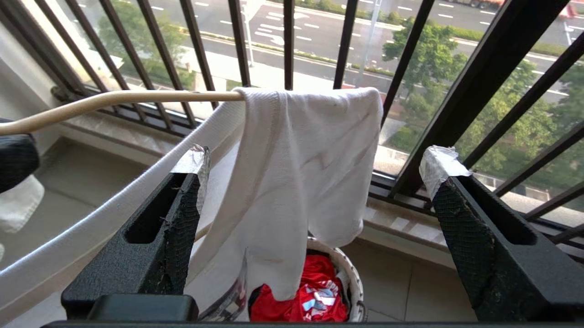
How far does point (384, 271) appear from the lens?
1292 mm

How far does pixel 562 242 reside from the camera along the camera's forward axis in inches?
35.91

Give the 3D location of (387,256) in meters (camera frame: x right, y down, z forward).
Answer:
(0.419, 0.411, 1.323)

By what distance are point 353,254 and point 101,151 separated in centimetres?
129.7

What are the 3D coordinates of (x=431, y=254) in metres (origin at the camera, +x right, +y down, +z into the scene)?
(0.559, 0.365, 1.190)

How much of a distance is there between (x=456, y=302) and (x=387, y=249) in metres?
0.352

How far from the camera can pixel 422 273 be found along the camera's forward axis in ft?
4.230

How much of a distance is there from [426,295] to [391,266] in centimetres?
17.8

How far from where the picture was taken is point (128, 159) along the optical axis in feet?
4.687

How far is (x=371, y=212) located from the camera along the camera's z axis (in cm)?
109.4

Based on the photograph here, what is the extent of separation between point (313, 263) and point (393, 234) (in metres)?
0.366

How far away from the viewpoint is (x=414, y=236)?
1.091 meters

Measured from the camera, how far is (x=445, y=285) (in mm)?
1264

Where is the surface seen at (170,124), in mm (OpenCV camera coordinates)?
(-519, -170, 1241)

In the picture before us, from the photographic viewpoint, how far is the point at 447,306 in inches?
48.23

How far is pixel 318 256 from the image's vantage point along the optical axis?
942 mm
